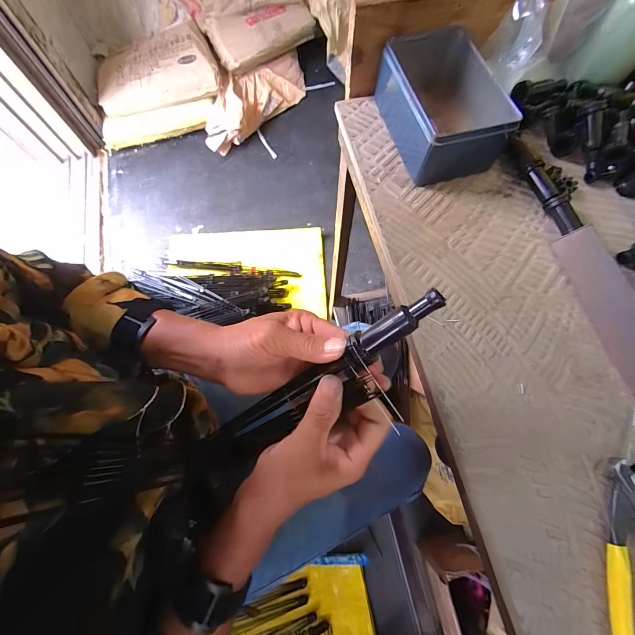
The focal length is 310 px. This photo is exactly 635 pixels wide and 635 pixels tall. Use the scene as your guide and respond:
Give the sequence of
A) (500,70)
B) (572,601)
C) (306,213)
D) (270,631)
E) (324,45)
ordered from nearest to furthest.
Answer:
(572,601) → (500,70) → (270,631) → (306,213) → (324,45)

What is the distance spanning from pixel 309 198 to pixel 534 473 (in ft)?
4.01

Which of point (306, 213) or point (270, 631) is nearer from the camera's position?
point (270, 631)

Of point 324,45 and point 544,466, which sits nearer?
point 544,466

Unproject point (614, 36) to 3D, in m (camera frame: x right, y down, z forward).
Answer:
(0.329, -0.313, 0.342)

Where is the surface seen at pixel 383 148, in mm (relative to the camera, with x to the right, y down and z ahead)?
(78, -201, 367)

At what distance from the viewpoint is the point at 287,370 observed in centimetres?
25.8

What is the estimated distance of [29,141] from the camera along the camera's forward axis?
121.0cm

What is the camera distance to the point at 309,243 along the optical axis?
122.3cm

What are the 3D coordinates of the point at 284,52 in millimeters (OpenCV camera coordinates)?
(-151, -1232, 1434)

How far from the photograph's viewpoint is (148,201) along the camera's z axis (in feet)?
4.24

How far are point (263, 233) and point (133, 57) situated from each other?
3.079ft

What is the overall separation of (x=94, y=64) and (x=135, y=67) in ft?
0.88

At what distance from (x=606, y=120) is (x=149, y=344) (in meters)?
0.54

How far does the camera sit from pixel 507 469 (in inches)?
10.10

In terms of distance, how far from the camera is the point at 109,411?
0.20 meters

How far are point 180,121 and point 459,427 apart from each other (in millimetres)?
1561

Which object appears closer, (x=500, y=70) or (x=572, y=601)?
(x=572, y=601)

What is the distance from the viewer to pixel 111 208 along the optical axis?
1.29 meters

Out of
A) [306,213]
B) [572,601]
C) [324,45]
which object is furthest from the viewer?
[324,45]

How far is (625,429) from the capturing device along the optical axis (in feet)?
0.88

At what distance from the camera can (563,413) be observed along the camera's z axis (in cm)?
27.1

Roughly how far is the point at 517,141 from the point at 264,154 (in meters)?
1.23
